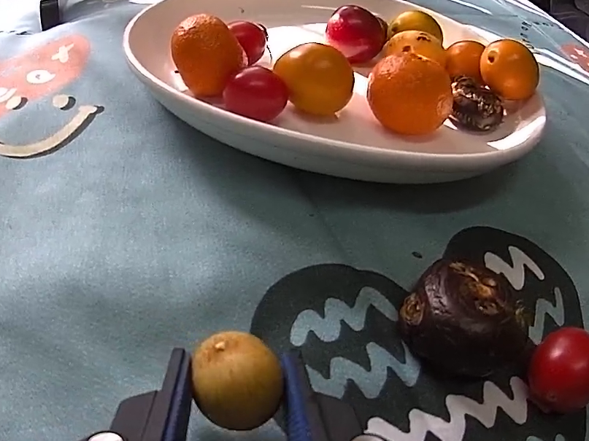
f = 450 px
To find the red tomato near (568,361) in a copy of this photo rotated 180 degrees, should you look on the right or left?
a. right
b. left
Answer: b
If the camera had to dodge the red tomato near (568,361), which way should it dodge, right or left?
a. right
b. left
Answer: b
